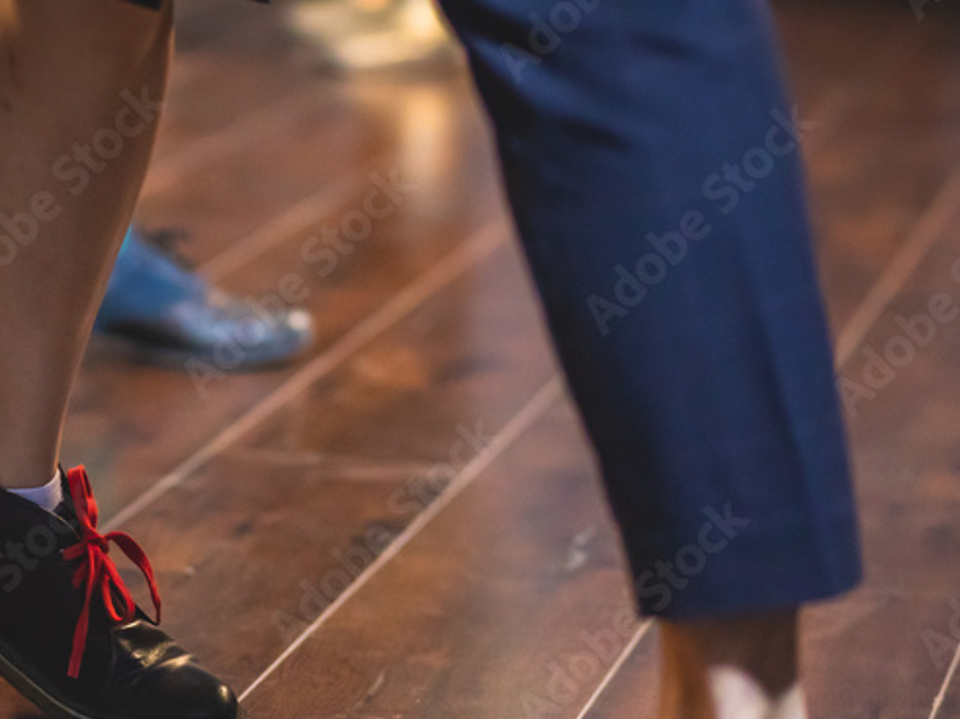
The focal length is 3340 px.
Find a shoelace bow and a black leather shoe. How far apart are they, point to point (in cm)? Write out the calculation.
Shoelace bow: pixel (100, 569), depth ≈ 194.6 cm
Black leather shoe: pixel (40, 606), depth ≈ 195.6 cm
Offset in the image plane ≈ 4.2 cm
Depth offset = 195.6 - 194.6 = 1.0 cm
Total distance = sqrt(offset in the image plane^2 + depth offset^2) = sqrt(4.2^2 + 1.0^2) = 4.3 cm
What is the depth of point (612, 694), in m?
2.001
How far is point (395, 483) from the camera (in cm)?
237.7
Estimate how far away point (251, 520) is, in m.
2.302
